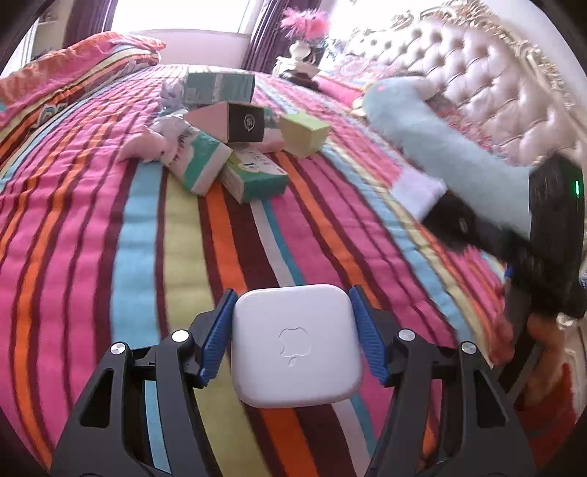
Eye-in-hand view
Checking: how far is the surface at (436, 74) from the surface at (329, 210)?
106.3 centimetres.

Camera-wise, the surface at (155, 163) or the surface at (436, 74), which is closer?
The surface at (155, 163).

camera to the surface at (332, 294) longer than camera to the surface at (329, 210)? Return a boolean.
False

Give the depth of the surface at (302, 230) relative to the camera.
20.7 centimetres.

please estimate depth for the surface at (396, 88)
67.7 centimetres.

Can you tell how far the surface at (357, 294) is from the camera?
10.3 centimetres.

